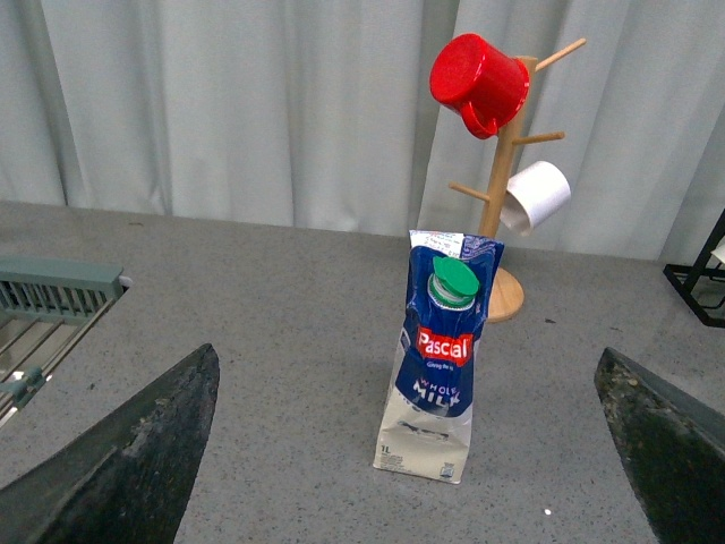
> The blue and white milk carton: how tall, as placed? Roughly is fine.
It's 201 mm tall.
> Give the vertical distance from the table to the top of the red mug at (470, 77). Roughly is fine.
It reaches 301 mm.
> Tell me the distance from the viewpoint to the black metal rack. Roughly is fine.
Close to 666 mm.
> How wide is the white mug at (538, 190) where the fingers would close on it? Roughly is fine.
Probably around 61 mm.
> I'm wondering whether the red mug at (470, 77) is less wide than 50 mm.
no
